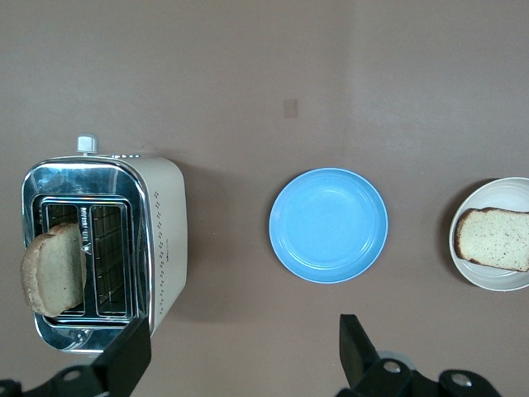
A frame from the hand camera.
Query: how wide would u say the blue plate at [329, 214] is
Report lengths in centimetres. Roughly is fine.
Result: 20
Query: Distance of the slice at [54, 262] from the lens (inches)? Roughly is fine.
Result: 14
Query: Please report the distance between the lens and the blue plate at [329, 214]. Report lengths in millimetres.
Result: 547
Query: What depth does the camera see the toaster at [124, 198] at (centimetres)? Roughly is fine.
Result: 37
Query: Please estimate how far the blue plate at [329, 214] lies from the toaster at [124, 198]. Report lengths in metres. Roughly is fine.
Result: 0.33
